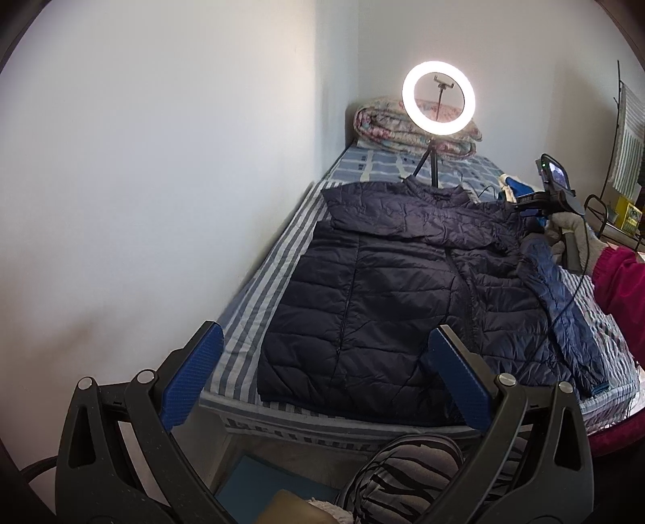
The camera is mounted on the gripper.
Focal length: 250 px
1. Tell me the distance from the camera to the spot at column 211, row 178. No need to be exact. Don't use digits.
Three hundred thirty-seven millimetres.
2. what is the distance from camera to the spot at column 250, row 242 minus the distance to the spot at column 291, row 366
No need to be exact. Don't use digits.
One hundred eighty-seven millimetres.
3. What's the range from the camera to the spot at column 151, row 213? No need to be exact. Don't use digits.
Two hundred thirty-nine millimetres.
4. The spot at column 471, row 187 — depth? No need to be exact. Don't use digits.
Nine hundred twenty millimetres.
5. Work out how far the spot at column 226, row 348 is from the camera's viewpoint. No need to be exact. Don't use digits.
Three hundred forty millimetres.
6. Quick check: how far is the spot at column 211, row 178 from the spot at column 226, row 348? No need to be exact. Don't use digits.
Two hundred fifty-nine millimetres.
